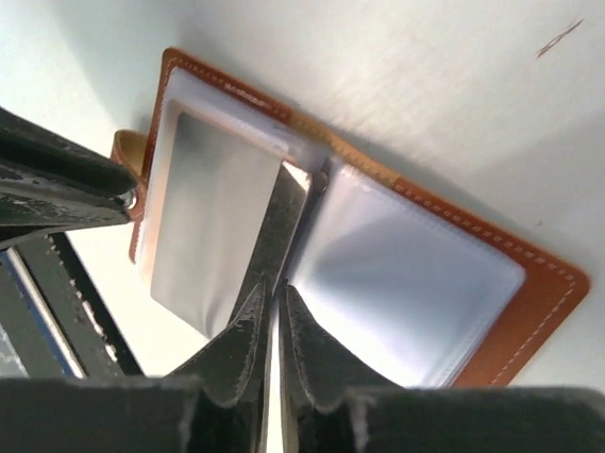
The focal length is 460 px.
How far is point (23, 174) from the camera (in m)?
0.130
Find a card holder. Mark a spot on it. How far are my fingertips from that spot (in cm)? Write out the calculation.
Where the fingertips would meet: at (274, 292), depth: about 14.9 cm
Card holder: at (439, 296), depth: about 13.6 cm
Ahead = object depth - fingertip depth = 13.6 - 14.9 = -1.3 cm
Right of the fingertips: about 4.9 cm
Down from the fingertips: about 0.0 cm
Total distance = sqrt(ahead^2 + right^2 + down^2) = sqrt((-1.3)^2 + 4.9^2 + 0.0^2) = 5.1 cm
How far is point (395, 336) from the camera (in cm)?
14.7
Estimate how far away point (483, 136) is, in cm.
12.3
